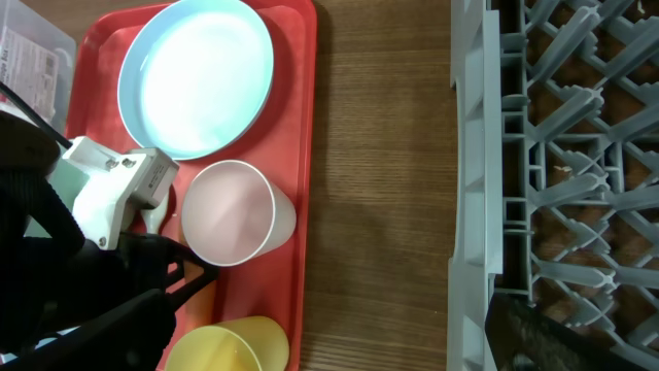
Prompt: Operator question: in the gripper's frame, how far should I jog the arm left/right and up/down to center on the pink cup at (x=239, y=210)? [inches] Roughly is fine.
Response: Left 3 inches and down 3 inches

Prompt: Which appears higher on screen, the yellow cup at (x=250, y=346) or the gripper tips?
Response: The gripper tips

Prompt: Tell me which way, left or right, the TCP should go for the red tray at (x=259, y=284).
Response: Left

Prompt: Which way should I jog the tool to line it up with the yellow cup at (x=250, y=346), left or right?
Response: Left

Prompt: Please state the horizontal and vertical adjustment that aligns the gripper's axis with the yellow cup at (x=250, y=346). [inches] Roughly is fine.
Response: Left 2 inches and down 5 inches

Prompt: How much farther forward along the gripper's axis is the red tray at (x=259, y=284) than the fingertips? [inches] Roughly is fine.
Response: 7 inches

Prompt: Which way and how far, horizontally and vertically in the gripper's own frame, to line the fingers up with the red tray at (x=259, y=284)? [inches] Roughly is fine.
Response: Left 2 inches and down 6 inches

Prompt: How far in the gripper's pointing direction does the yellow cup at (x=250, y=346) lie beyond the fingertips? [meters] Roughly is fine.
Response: 0.08 meters

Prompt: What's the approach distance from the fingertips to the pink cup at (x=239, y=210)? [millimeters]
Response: 200 millimeters

